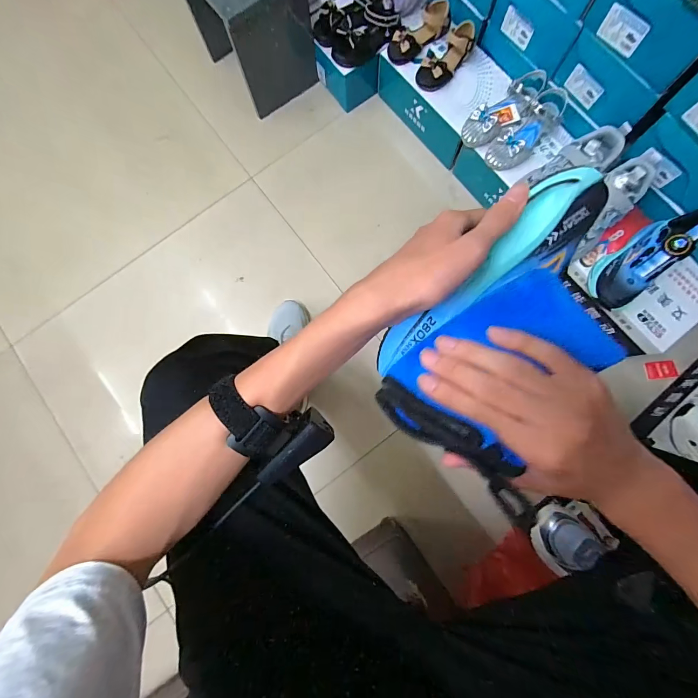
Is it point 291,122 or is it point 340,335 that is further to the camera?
point 291,122

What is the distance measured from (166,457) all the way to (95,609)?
0.283ft

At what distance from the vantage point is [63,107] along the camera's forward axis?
3.499 ft

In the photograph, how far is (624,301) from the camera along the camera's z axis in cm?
69.7

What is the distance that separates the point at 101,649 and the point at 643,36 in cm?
107.3

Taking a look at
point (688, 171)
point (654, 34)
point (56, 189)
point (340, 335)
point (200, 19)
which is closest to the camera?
point (340, 335)

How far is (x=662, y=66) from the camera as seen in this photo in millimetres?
603

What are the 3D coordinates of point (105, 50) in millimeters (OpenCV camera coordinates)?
(-779, -953, 1055)

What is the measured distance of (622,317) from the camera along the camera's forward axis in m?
0.748

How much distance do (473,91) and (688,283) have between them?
2.237ft

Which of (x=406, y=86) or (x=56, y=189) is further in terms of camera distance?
(x=56, y=189)

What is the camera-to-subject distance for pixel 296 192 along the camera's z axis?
0.994 m

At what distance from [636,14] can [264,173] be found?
84.6 centimetres

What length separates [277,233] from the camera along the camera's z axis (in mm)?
924

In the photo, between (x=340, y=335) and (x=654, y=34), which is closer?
(x=340, y=335)

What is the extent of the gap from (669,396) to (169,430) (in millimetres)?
1074

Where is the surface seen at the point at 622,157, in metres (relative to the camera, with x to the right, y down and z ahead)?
(0.606, -0.423, 0.730)

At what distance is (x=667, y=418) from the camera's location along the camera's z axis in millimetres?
696

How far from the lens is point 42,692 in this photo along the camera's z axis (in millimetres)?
155

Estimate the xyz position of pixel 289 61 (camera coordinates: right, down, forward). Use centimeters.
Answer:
(-15.5, -75.8, 86.8)

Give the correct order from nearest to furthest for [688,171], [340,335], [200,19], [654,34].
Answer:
[340,335] → [654,34] → [688,171] → [200,19]

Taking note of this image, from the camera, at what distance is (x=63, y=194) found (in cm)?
104.1

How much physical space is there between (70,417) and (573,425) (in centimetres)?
113.3
